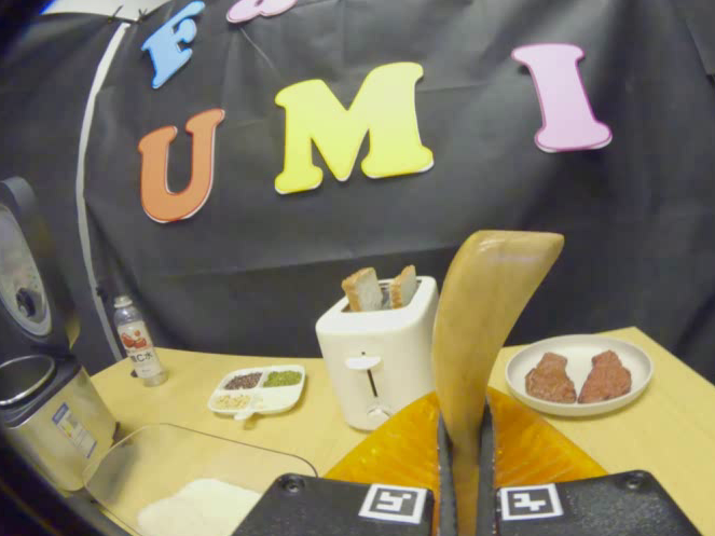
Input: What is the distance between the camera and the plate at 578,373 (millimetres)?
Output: The camera is 392mm from the plate at 578,373.
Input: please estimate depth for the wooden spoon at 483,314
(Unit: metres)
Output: The camera is 0.093m from the wooden spoon at 483,314.
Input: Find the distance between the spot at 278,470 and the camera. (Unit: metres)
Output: It's about 0.328m away.
